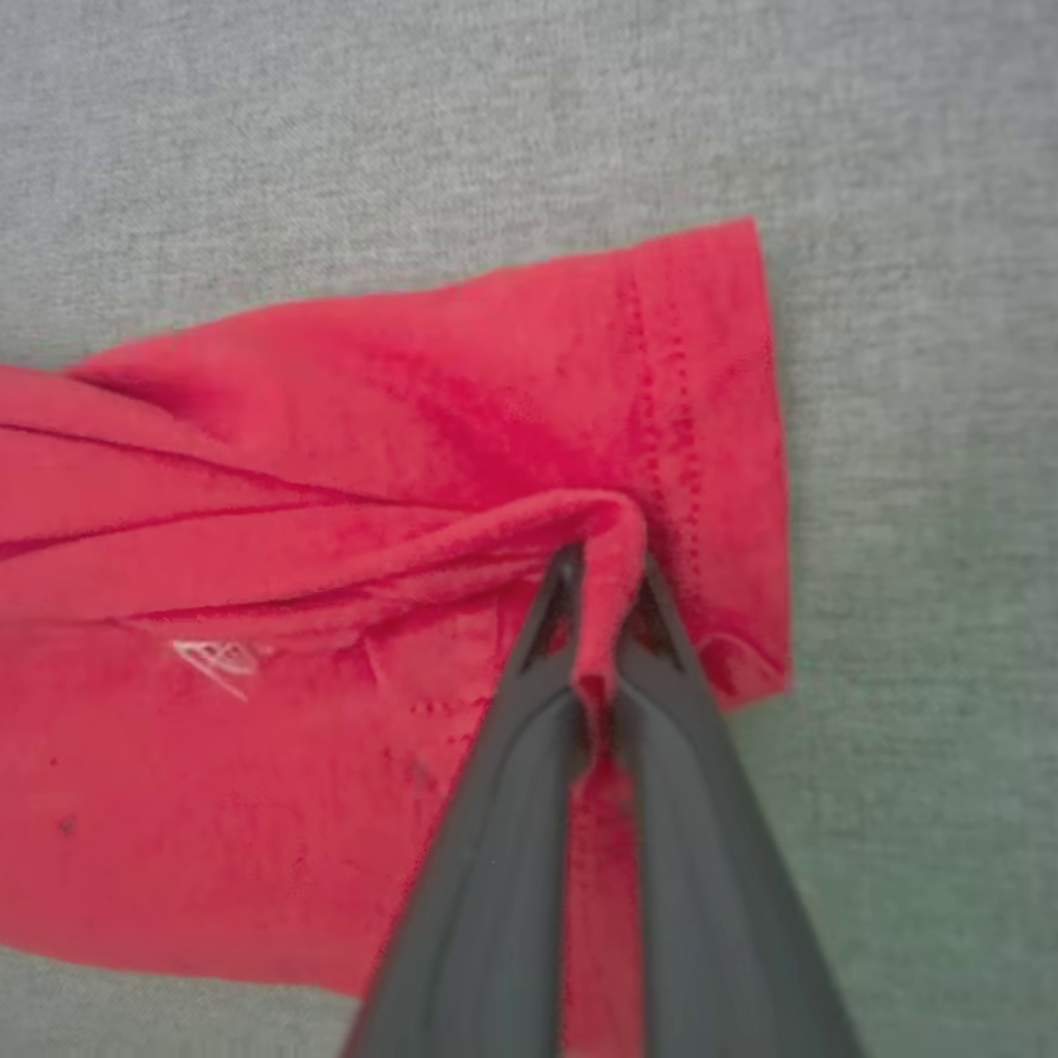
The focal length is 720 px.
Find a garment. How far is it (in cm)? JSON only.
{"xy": [90, 612], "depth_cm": 12.4}
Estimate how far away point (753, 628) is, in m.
0.10
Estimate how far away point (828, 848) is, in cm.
10.3
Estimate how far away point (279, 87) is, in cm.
13.1
